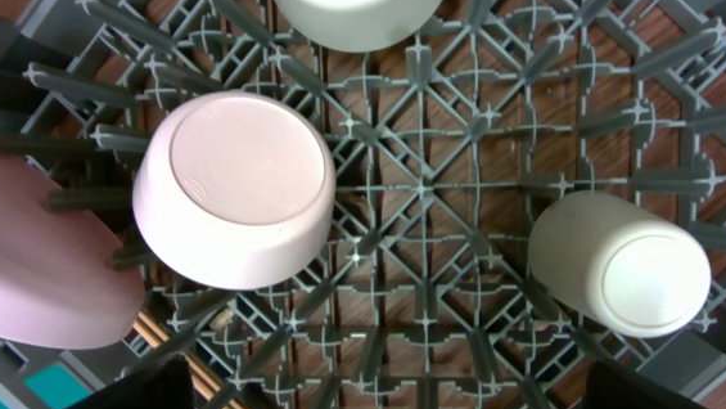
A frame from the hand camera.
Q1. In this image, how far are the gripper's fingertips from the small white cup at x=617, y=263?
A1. Around 6.0 in, I'd say.

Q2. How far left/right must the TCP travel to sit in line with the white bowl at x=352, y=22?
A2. Maybe 0.8 in left.

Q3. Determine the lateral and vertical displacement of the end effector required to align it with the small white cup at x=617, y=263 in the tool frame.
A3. Move the gripper 4.3 in right and 1.1 in down.

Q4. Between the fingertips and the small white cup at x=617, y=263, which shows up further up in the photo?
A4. In the photo, the small white cup at x=617, y=263 appears further up.

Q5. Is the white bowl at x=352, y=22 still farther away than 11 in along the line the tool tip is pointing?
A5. No.

